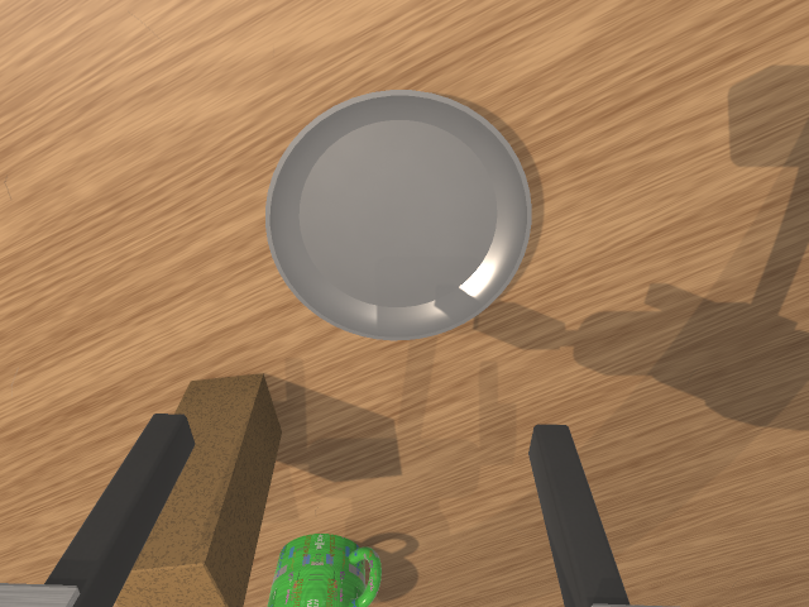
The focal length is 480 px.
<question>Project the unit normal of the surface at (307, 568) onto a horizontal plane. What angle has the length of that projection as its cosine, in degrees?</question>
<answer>3</answer>
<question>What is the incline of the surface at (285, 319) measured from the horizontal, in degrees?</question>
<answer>0</answer>
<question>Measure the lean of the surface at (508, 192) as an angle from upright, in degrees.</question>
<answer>55</answer>
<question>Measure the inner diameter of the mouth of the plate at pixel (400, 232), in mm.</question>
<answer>147</answer>
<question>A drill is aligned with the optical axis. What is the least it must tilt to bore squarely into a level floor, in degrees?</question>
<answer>31</answer>
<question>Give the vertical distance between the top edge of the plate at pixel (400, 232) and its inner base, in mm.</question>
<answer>14</answer>
